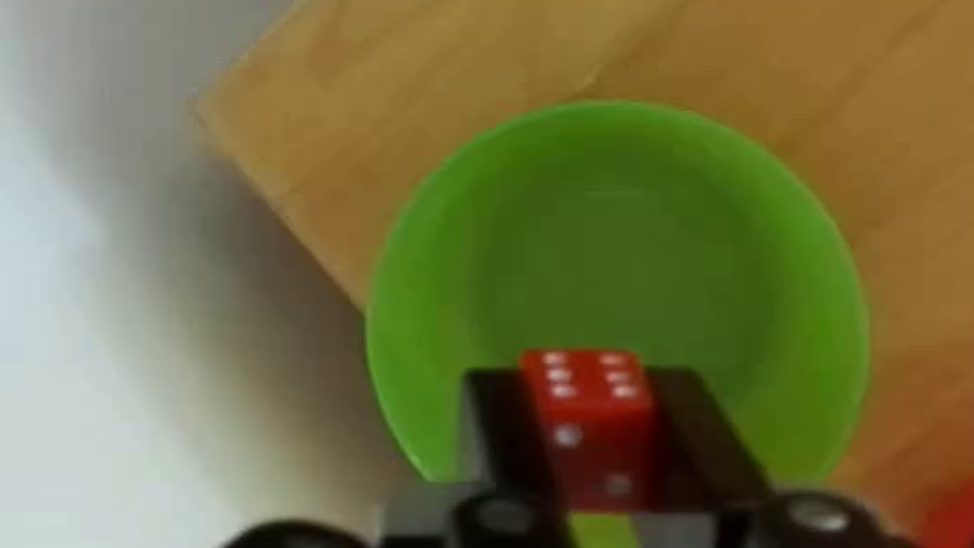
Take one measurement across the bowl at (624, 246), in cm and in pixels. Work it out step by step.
Real span ≈ 11.5 cm
Opposite edges: (370, 289), (862, 294)
Span in pixels = √((862 − 370)² + (294 − 289)²) = 492 px
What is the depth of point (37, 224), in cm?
39.9
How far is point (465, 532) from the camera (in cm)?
12.5
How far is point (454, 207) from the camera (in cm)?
34.7
